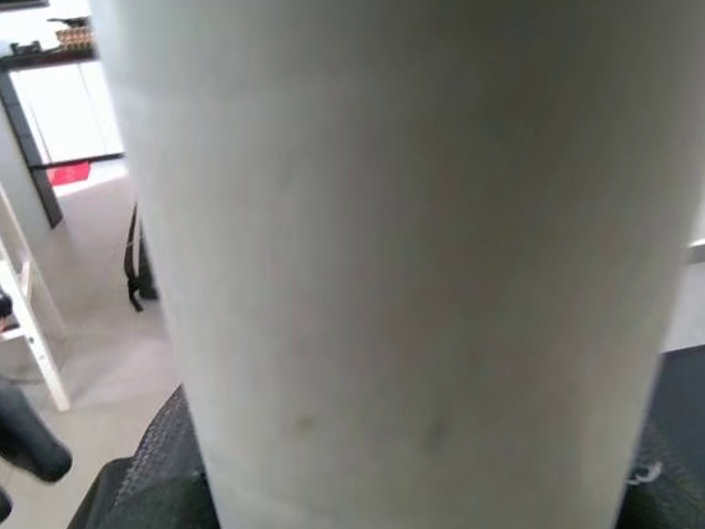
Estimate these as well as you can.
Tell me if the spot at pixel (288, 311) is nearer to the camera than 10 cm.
yes
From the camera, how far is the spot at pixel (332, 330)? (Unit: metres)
0.053 m or so.
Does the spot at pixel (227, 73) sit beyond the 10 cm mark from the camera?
no
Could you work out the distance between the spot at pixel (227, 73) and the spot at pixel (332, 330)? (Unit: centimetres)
Approximately 2.7 cm.
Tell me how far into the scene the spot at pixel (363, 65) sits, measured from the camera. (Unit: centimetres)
Close to 4.4 cm.
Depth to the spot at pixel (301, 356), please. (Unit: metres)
Close to 0.054 m.
